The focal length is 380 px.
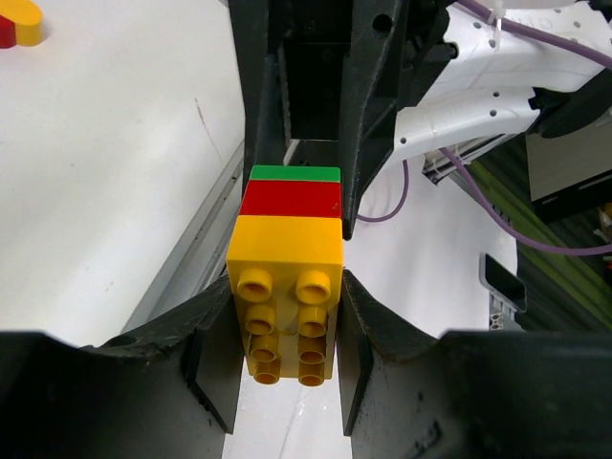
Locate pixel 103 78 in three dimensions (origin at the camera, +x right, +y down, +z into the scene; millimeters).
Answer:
(-247, -189, 455)

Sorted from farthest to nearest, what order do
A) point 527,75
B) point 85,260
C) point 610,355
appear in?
point 85,260 > point 527,75 > point 610,355

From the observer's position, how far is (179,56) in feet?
1.744

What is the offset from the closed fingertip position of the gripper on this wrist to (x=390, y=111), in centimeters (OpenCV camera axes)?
(4.7, -7.5, 3.1)

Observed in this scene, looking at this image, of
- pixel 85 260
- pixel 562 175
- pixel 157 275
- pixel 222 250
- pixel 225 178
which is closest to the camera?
pixel 85 260

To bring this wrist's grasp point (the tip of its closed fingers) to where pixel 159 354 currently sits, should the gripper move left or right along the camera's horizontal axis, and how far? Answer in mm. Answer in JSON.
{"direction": "left", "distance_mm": 18}

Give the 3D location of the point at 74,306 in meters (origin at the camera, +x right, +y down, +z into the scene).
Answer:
(-0.221, 0.070, 0.354)

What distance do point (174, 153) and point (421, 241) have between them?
454 millimetres

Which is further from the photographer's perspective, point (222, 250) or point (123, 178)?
point (222, 250)

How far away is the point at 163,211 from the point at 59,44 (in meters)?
0.234

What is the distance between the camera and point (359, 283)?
12.3 centimetres

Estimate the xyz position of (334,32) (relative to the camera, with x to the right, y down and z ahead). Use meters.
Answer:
(0.013, -0.091, 0.169)

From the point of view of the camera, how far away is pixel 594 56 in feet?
1.050

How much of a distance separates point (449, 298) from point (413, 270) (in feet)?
0.320

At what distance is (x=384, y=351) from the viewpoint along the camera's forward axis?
0.216ft

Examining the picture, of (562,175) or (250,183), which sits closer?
(250,183)

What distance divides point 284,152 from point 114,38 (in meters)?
0.430

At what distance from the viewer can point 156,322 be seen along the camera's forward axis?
8.8 cm

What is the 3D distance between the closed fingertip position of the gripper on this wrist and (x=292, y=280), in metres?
0.043

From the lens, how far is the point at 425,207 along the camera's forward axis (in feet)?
2.424

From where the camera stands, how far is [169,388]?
64 mm

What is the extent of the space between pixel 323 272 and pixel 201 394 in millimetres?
44

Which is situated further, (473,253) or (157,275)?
(473,253)

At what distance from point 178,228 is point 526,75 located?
390mm

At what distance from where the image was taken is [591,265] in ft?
12.069

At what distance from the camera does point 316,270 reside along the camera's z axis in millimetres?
104

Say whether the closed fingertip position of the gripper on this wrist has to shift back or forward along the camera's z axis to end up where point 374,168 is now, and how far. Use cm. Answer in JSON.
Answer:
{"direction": "forward", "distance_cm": 3.4}
